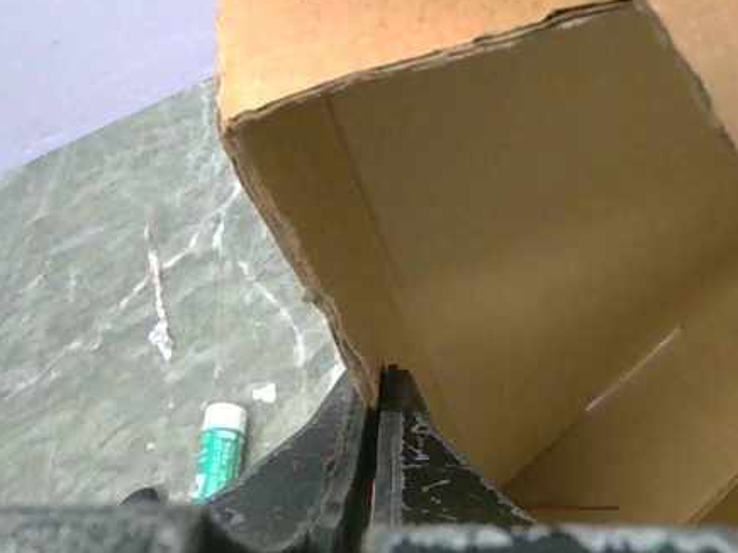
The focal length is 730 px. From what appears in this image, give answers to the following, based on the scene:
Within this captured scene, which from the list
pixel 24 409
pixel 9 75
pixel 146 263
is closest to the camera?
pixel 24 409

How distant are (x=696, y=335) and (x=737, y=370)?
0.022 meters

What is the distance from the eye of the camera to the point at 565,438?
0.990 feet

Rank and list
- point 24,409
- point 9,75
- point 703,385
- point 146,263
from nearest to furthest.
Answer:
1. point 703,385
2. point 24,409
3. point 146,263
4. point 9,75

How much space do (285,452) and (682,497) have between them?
23.1 cm

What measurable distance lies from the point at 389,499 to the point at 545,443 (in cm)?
23.1

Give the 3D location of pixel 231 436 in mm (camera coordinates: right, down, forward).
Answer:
(-63, 75, 343)

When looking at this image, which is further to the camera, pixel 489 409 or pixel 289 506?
pixel 489 409

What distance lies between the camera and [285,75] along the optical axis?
7.7 cm

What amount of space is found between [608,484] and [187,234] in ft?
0.938

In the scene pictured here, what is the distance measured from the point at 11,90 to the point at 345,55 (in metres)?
0.506

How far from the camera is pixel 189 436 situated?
0.369m

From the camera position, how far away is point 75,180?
514 millimetres

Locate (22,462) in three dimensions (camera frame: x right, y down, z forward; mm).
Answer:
(-180, 97, 389)

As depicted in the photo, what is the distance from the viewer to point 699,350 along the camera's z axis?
0.307m

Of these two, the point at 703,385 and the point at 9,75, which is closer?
the point at 703,385

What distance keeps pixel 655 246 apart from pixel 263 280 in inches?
8.73

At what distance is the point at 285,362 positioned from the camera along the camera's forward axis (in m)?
0.378

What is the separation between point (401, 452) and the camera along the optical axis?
0.095m

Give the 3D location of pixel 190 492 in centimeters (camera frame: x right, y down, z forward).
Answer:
(-8.4, 10.3, 35.0)

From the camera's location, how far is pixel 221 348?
1.295ft

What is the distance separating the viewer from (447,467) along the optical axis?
91 mm

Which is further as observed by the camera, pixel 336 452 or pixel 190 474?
pixel 190 474
